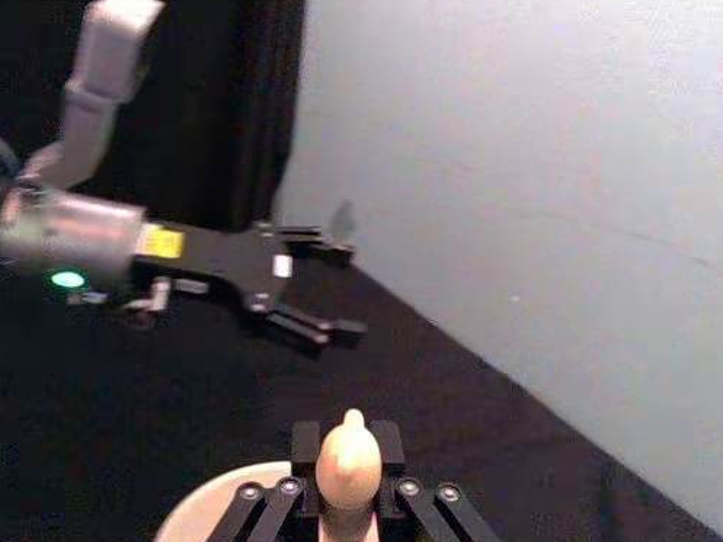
**Question:** Which is the more faraway one, the spot at (x=92, y=394) or the spot at (x=73, y=314)?
**Answer:** the spot at (x=73, y=314)

**Question:** Which is the more faraway one, the spot at (x=191, y=502) or the spot at (x=546, y=19)?
**Answer:** the spot at (x=546, y=19)

**Question:** Which is the more faraway one, the spot at (x=490, y=44) or the spot at (x=575, y=432)?
**Answer:** the spot at (x=490, y=44)

**Question:** Let me know the depth of the spot at (x=341, y=233).
**Answer:** 0.852 m

**Question:** Estimate the true distance between the spot at (x=341, y=233) and the spot at (x=191, y=502).
**Answer:** 0.622 m

